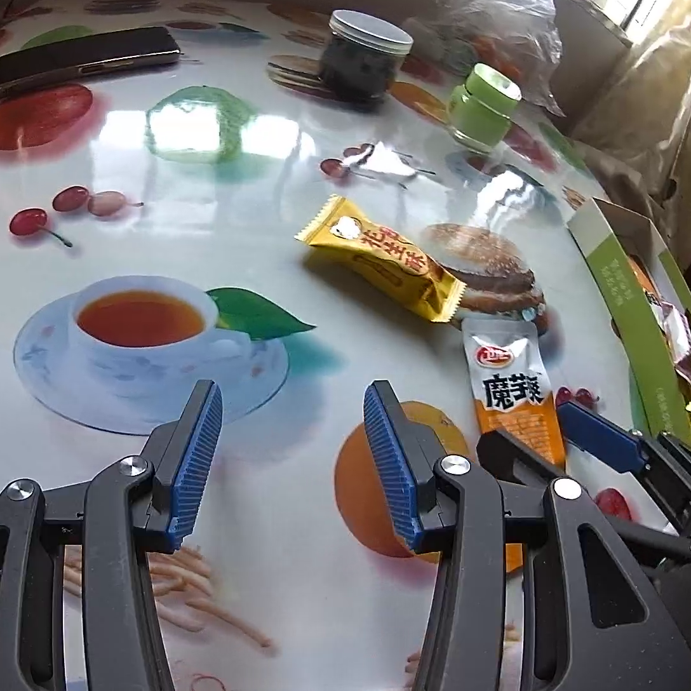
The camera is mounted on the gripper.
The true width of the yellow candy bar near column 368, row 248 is 2.6 cm.
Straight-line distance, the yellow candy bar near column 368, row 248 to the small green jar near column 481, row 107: 20.0 cm.
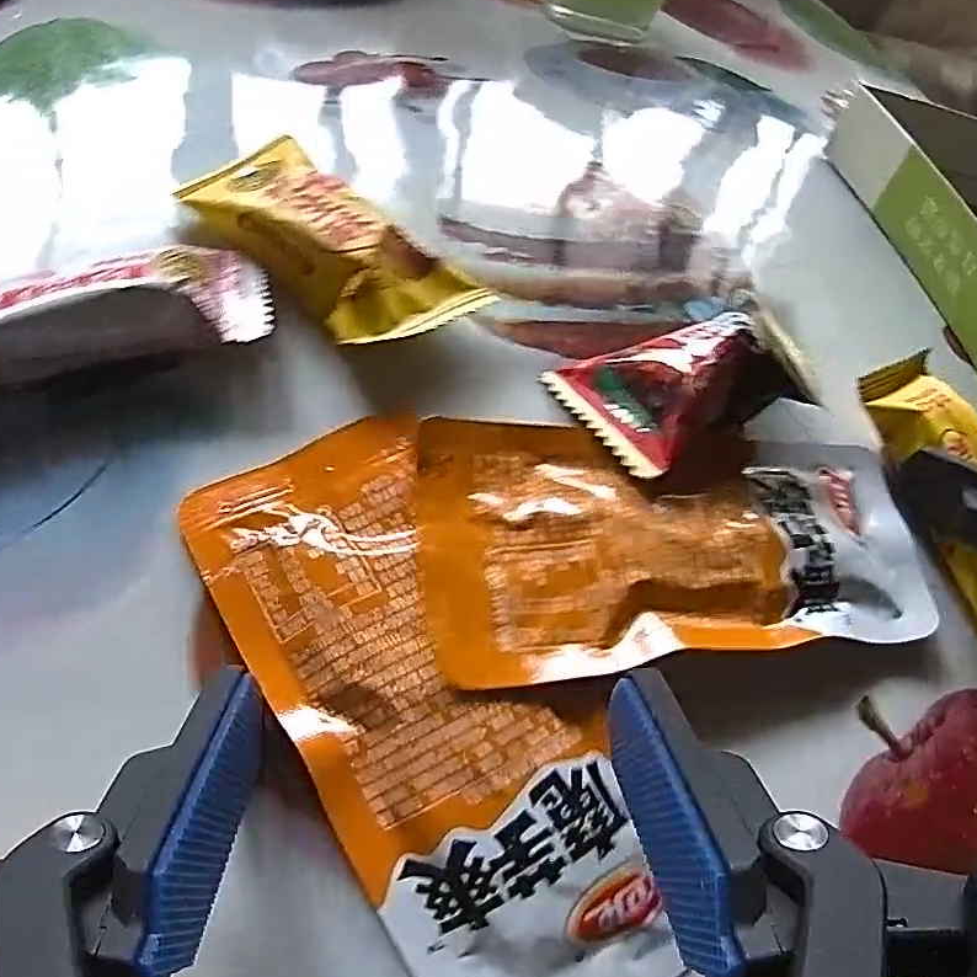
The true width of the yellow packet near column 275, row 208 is 2.6 cm.
